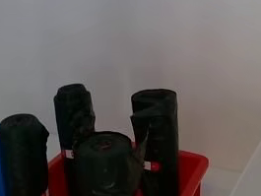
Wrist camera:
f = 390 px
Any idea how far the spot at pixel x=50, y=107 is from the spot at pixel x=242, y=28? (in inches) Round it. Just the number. 14
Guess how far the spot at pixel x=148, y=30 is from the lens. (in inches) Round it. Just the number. 21
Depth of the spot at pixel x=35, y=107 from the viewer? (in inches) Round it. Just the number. 27
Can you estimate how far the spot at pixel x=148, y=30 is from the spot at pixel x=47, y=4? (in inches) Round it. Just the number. 7
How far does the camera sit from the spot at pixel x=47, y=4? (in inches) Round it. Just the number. 24
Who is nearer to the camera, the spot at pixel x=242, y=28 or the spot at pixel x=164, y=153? spot at pixel x=164, y=153
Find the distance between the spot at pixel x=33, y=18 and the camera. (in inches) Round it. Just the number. 25
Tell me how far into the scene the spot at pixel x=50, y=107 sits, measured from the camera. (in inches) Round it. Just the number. 27
